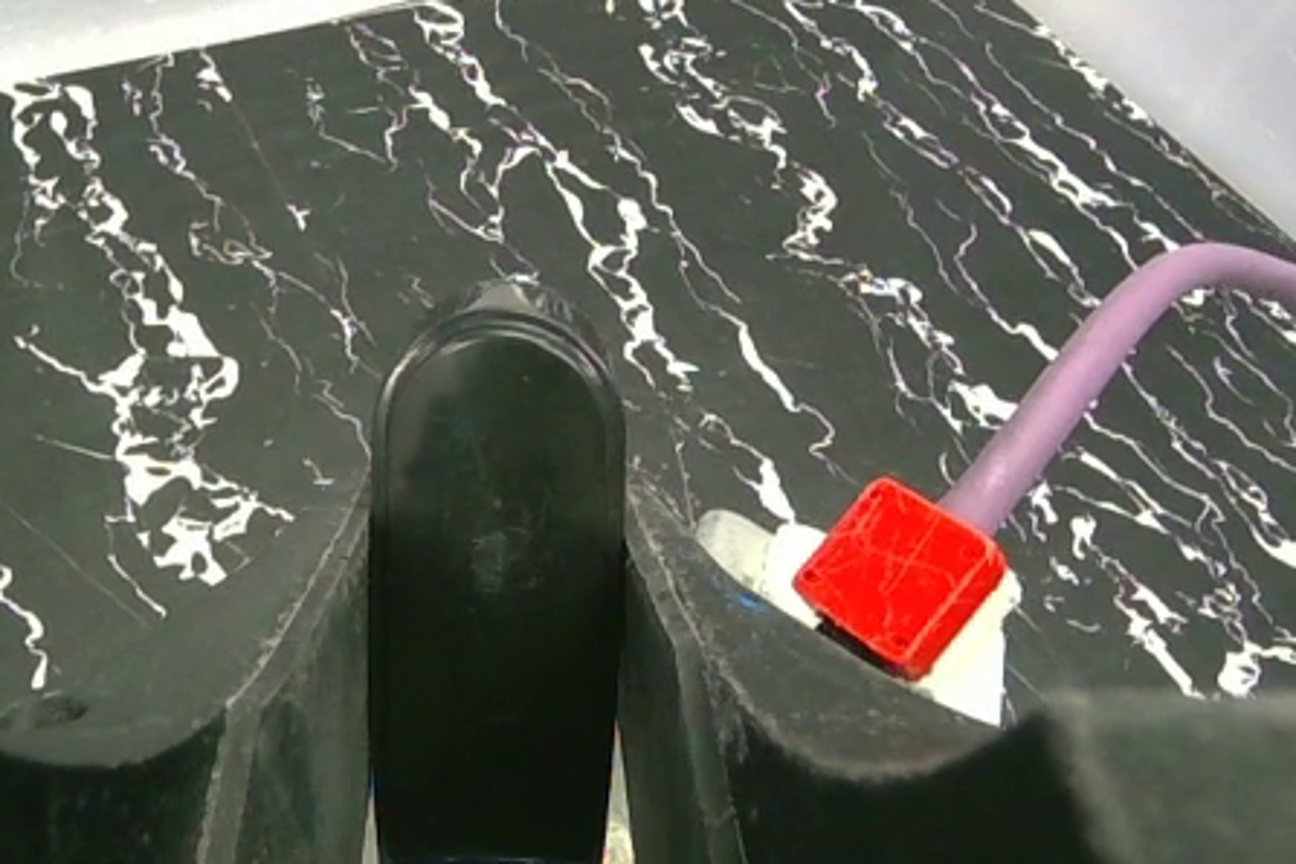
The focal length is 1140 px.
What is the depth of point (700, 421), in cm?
48.6
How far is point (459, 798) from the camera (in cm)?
13.0
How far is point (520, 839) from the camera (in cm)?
13.2
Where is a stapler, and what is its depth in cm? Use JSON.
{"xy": [497, 491], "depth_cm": 12.0}
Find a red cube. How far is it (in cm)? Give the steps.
Position in the image: (903, 566)
Edges: (836, 522), (965, 625)
Size in pixels = √((965 − 836)² + (625 − 522)²) = 165 px
Actual size ≈ 1.8 cm
Depth = focal length × actual size / size in pixels = 1140 × 1.8 / 165 = 12.4 cm
